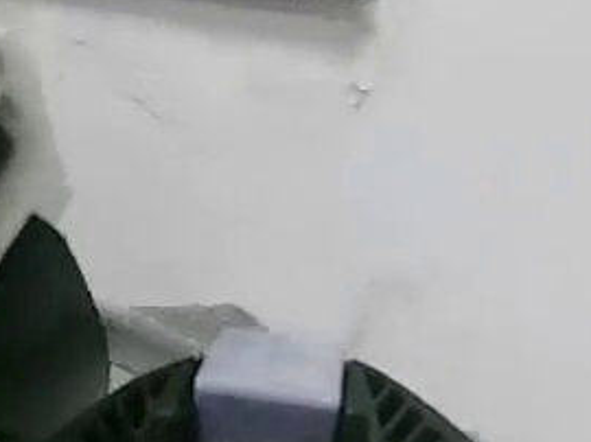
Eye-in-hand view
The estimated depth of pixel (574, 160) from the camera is 50.3 centimetres.
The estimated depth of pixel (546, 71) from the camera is 51.3 centimetres.
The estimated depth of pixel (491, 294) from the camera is 54.5 centimetres.
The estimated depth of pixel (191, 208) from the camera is 75.7 centimetres.
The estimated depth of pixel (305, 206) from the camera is 66.0 centimetres.
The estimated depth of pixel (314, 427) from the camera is 12.1 centimetres.
